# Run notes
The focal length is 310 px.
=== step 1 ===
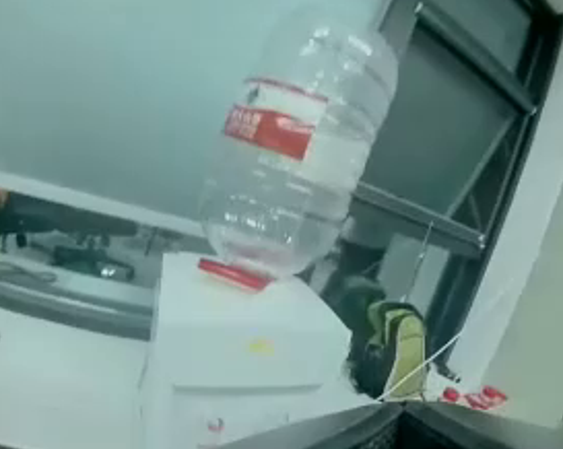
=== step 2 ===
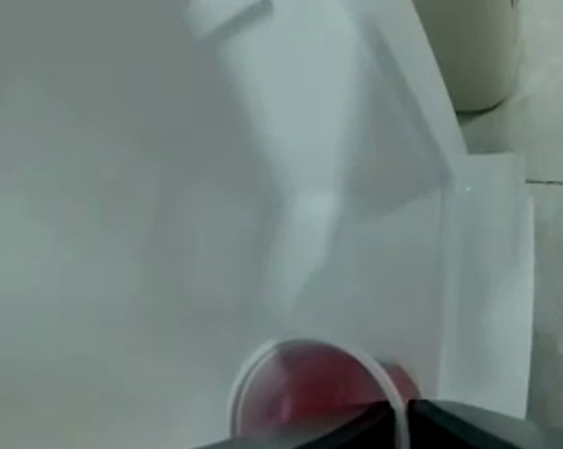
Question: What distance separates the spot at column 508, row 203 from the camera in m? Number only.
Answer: 0.170

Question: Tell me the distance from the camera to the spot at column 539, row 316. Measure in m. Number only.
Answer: 0.168

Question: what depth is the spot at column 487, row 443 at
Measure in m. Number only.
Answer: 0.052

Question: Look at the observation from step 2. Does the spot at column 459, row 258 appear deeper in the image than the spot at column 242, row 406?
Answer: yes

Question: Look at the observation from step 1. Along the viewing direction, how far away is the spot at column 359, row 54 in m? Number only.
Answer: 0.439

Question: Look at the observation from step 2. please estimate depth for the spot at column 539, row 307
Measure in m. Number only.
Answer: 0.169

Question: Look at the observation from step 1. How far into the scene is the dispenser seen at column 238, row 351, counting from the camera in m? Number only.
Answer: 0.431

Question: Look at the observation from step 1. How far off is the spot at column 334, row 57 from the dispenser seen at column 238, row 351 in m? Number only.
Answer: 0.442

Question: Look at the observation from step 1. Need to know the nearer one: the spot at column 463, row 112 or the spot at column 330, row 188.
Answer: spot at column 330, row 188

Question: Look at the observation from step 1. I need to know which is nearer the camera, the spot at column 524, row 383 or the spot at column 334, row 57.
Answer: spot at column 334, row 57

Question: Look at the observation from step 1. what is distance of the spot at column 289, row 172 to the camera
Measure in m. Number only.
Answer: 0.446

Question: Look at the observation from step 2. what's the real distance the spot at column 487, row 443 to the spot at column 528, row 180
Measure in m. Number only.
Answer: 0.237

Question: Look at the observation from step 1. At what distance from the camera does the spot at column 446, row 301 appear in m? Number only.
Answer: 1.446

